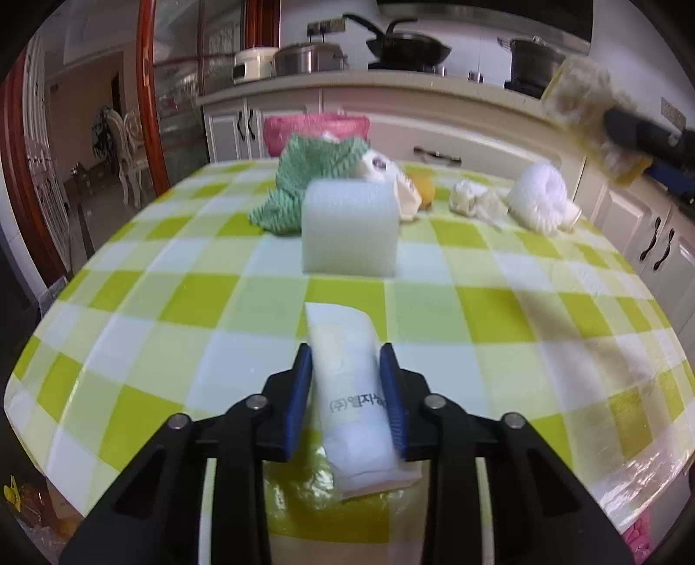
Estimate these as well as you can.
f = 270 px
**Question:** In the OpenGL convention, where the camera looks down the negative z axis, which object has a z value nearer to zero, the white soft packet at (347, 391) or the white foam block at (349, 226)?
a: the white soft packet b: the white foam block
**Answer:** a

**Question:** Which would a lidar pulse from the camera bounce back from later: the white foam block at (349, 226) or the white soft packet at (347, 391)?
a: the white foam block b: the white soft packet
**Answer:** a

